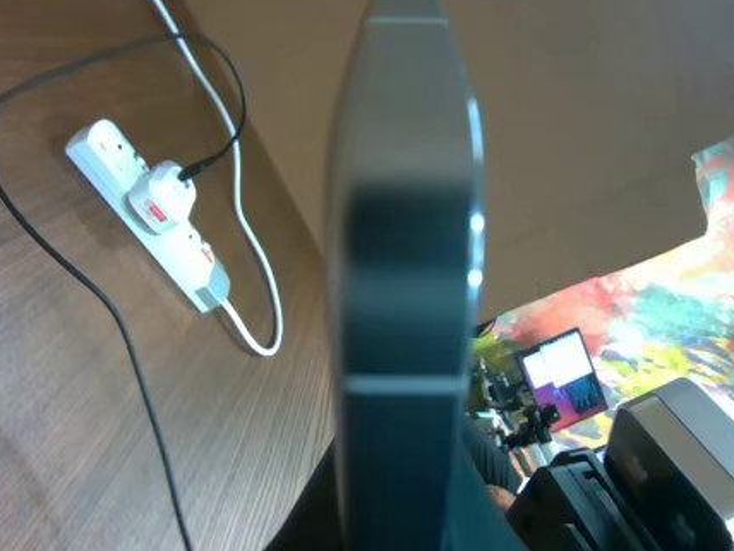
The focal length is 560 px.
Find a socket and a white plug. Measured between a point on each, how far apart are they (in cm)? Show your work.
Socket: pixel (110, 163), depth ~ 47.5 cm
White plug: pixel (163, 194), depth ~ 48.3 cm
Gap in the image plane ~ 5.0 cm
Depth gap = 48.3 - 47.5 = 0.8 cm
Total distance = sqrt(gap in the image plane**2 + depth gap**2) = sqrt(5.0**2 + 0.8**2) = 5.1 cm
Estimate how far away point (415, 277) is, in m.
0.05
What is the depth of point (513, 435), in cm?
229.0
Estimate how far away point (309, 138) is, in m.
0.91
